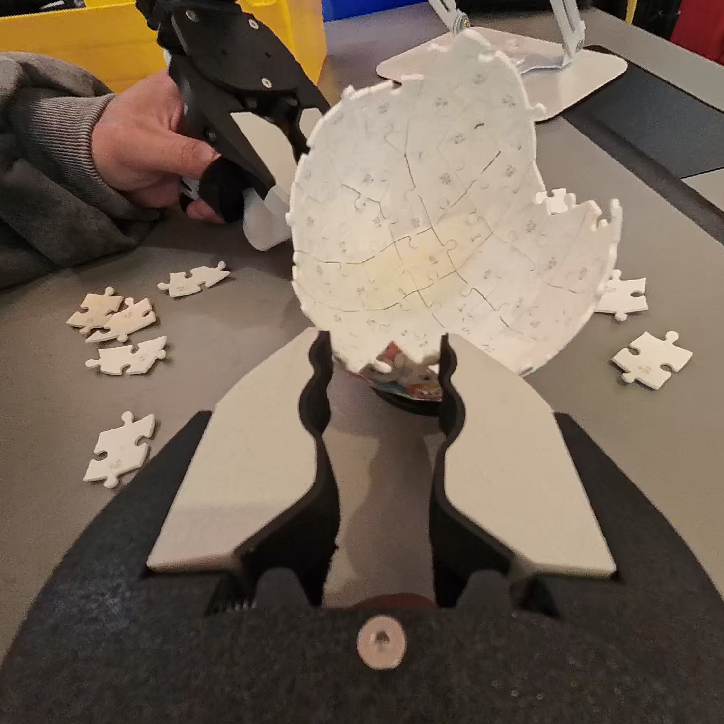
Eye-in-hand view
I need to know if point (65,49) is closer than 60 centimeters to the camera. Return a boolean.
True

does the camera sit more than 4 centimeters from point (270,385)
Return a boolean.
True

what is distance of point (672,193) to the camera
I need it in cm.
26.5

